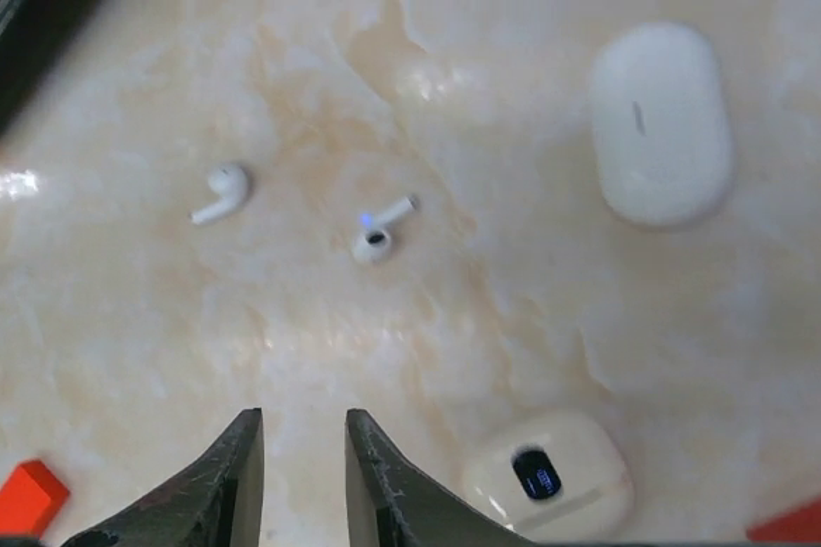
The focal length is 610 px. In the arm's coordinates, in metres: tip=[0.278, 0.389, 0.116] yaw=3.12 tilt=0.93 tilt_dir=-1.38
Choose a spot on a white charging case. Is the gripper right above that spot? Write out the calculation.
White charging case: pixel (657, 106)
Going straight down, the gripper lands at: (374, 401)
Error right in the image: about 0.098 m
Error up in the image: about 0.099 m
Image right, in the arm's axes = (cos(yaw), sin(yaw)) = (cos(3.12), sin(3.12)) = (-1.000, 0.022)
Image up, in the arm's axes = (-sin(yaw), cos(yaw)) = (-0.022, -1.000)
Move = error right * image right + error up * image up = 0.098 * (-1.000, 0.022) + 0.099 * (-0.022, -1.000) = (-0.100, -0.097) m
New position = tip + move = (0.278, 0.389) + (-0.100, -0.097) = (0.178, 0.292) m
Length of the move = sqrt((-0.100)^2 + (-0.097)^2) = 0.139 m
Lined up (within 0.02 m)? 0.139 >= 0.02, so no
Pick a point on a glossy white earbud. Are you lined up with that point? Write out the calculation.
Glossy white earbud: pixel (227, 176)
Going straight down, the gripper lands at: (374, 401)
Error right in the image: about -0.062 m
Error up in the image: about 0.094 m
Image right, in the arm's axes = (cos(yaw), sin(yaw)) = (cos(3.12), sin(3.12)) = (-1.000, 0.022)
Image up, in the arm's axes = (-sin(yaw), cos(yaw)) = (-0.022, -1.000)
Move = error right * image right + error up * image up = -0.062 * (-1.000, 0.022) + 0.094 * (-0.022, -1.000) = (0.060, -0.095) m
New position = tip + move = (0.278, 0.389) + (0.060, -0.095) = (0.338, 0.294) m
Length of the move = sqrt(0.060^2 + (-0.095)^2) = 0.112 m
Lined up (within 0.02 m)? 0.112 >= 0.02, so no
